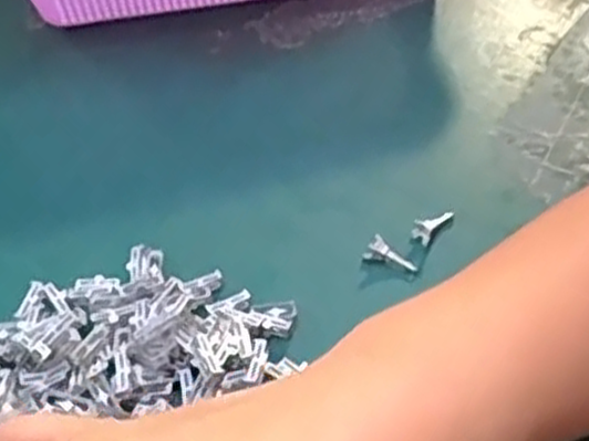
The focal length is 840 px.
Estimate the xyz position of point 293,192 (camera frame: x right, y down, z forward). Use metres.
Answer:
(0.000, -0.012, 0.351)

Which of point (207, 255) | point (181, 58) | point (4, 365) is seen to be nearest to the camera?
point (4, 365)

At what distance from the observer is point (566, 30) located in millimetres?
416

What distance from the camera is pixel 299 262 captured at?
0.33 meters

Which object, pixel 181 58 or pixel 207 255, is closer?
pixel 207 255

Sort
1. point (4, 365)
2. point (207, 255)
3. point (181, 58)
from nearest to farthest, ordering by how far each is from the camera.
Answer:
point (4, 365), point (207, 255), point (181, 58)

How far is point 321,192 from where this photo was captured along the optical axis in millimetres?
351

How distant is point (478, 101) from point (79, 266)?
0.625 ft

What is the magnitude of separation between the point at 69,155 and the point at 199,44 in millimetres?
92

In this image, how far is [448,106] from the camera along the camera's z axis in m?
0.38

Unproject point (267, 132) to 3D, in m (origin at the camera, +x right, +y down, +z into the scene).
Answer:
(-0.012, -0.040, 0.376)

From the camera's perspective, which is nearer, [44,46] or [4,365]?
[4,365]

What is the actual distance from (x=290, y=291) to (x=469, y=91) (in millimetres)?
141

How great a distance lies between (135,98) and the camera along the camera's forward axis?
397 millimetres

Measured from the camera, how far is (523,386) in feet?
0.70

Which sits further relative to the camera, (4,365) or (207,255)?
(207,255)

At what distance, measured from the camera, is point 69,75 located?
0.41 m

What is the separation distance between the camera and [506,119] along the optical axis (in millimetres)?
374

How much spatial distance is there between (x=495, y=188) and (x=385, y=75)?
0.279 feet

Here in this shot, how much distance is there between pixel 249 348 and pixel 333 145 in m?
0.12

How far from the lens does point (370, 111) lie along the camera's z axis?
382mm

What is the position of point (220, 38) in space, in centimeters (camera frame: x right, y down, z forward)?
(-3.7, -9.3, 42.9)

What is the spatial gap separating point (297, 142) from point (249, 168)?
1.02 inches
